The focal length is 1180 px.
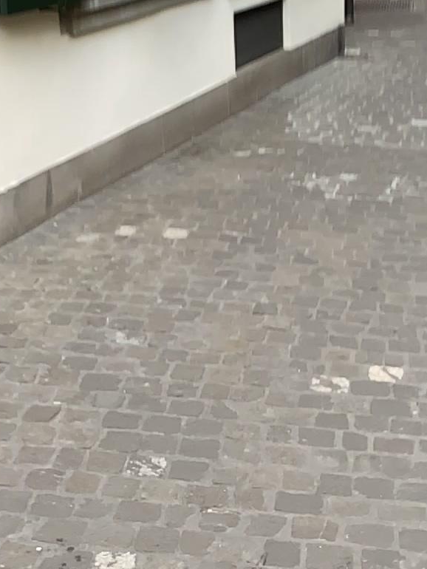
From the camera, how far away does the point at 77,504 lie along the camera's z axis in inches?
108

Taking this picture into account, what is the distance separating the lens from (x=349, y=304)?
3.97 metres

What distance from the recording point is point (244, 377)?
11.2 ft

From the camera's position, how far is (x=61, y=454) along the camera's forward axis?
9.75 feet

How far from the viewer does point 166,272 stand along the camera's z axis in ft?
13.9

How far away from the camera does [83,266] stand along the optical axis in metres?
4.26

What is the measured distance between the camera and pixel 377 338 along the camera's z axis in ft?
12.2
